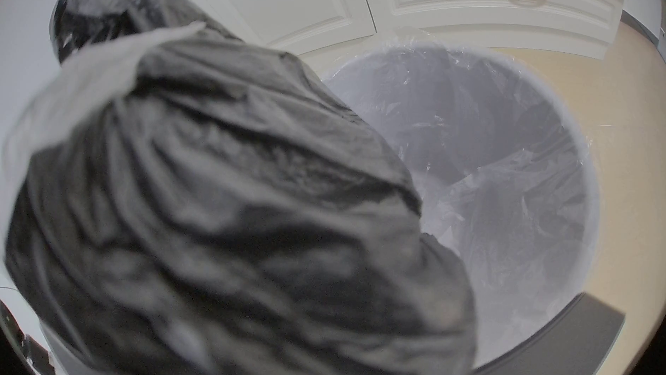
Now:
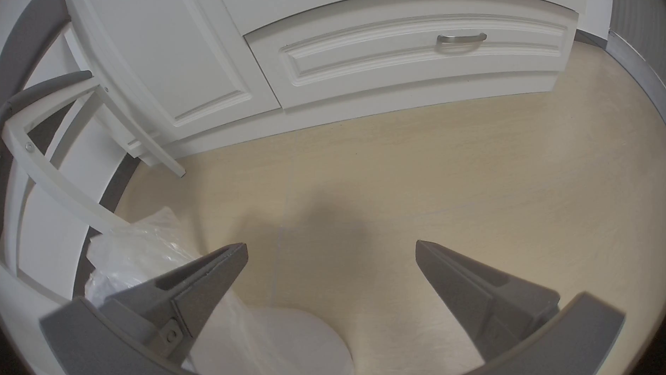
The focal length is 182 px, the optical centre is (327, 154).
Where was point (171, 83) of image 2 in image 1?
[271, 9]
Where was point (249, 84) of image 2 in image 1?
[351, 11]
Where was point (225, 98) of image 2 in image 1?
[324, 23]
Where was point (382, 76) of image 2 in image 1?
[467, 15]
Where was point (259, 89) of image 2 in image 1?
[360, 15]
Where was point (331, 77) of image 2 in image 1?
[425, 10]
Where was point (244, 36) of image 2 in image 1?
out of view
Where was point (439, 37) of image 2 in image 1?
out of view
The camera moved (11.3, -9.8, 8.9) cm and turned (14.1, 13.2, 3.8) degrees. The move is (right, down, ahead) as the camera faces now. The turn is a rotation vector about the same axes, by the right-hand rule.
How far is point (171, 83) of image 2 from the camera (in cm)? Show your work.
In image 1: (271, 9)
Lens distortion: too large to triangulate
Depth ≈ 34.4 cm
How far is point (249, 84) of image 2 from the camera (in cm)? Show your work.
In image 1: (351, 11)
Lens distortion: too large to triangulate
Depth ≈ 36.2 cm
